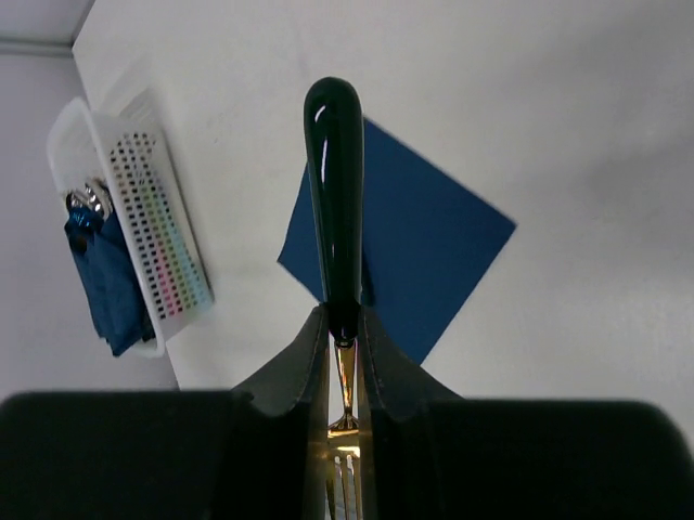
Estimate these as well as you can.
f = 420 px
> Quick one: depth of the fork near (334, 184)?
approx. 115 mm
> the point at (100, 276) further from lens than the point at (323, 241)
yes
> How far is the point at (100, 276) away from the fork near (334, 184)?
approx. 610 mm
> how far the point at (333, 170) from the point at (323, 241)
approx. 24 mm
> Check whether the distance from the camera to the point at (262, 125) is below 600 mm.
yes
